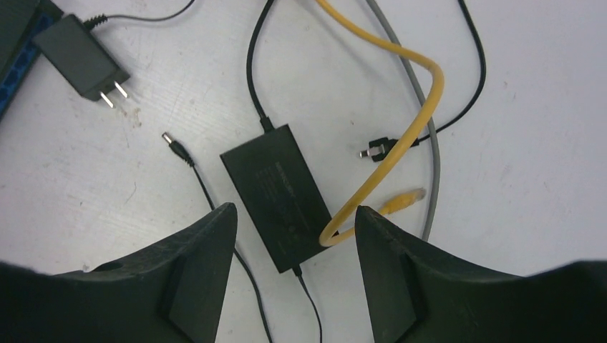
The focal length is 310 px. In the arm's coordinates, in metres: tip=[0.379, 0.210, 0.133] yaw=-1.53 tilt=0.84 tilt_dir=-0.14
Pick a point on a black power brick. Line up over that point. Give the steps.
Black power brick: pixel (279, 204)
Spot straight below the gripper: (273, 189)
Error right in the picture ≈ 0.005 m
Error up in the picture ≈ -0.011 m
Picture right, in the arm's axes = (cos(yaw), sin(yaw)) = (cos(-1.53), sin(-1.53)) = (0.041, -0.999)
Picture up, in the arm's axes = (-sin(yaw), cos(yaw)) = (0.999, 0.041)
Move = error right × picture right + error up × picture up = 0.005 × (0.041, -0.999) + (-0.011) × (0.999, 0.041) = (-0.011, -0.005) m
New position = tip + move = (0.379, 0.210) + (-0.011, -0.005) = (0.368, 0.205) m
Length of the move = √((-0.011)² + (-0.005)²) = 0.012 m
Lined up already (within 0.02 m)? 0.012 < 0.02, so yes
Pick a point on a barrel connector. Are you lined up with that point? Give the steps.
Barrel connector: pixel (172, 141)
Spot straight below the gripper: (273, 189)
Error right in the picture ≈ -0.080 m
Error up in the picture ≈ 0.037 m
Picture right, in the arm's axes = (cos(yaw), sin(yaw)) = (cos(-1.53), sin(-1.53)) = (0.041, -0.999)
Picture up, in the arm's axes = (-sin(yaw), cos(yaw)) = (0.999, 0.041)
Move = error right × picture right + error up × picture up = -0.080 × (0.041, -0.999) + 0.037 × (0.999, 0.041) = (0.034, 0.081) m
New position = tip + move = (0.379, 0.210) + (0.034, 0.081) = (0.413, 0.291) m
Length of the move = √(0.034² + 0.081²) = 0.088 m
Lined up (within 0.02 m)? 0.088 ≥ 0.02, so no
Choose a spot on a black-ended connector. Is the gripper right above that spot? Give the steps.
Black-ended connector: pixel (376, 147)
Spot straight below the gripper: (273, 189)
Error right in the picture ≈ 0.092 m
Error up in the picture ≈ 0.033 m
Picture right, in the arm's axes = (cos(yaw), sin(yaw)) = (cos(-1.53), sin(-1.53)) = (0.041, -0.999)
Picture up, in the arm's axes = (-sin(yaw), cos(yaw)) = (0.999, 0.041)
Move = error right × picture right + error up × picture up = 0.092 × (0.041, -0.999) + 0.033 × (0.999, 0.041) = (0.037, -0.091) m
New position = tip + move = (0.379, 0.210) + (0.037, -0.091) = (0.416, 0.119) m
Length of the move = √(0.037² + (-0.091)²) = 0.098 m
Lined up (within 0.02 m)? 0.098 ≥ 0.02, so no
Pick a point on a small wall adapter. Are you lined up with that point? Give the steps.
Small wall adapter: pixel (78, 61)
Spot straight below the gripper: (273, 189)
Error right in the picture ≈ -0.136 m
Error up in the picture ≈ 0.093 m
Picture right, in the arm's axes = (cos(yaw), sin(yaw)) = (cos(-1.53), sin(-1.53)) = (0.041, -0.999)
Picture up, in the arm's axes = (-sin(yaw), cos(yaw)) = (0.999, 0.041)
Move = error right × picture right + error up × picture up = -0.136 × (0.041, -0.999) + 0.093 × (0.999, 0.041) = (0.087, 0.140) m
New position = tip + move = (0.379, 0.210) + (0.087, 0.140) = (0.466, 0.350) m
Length of the move = √(0.087² + 0.140²) = 0.165 m
Lined up (within 0.02 m)? 0.165 ≥ 0.02, so no
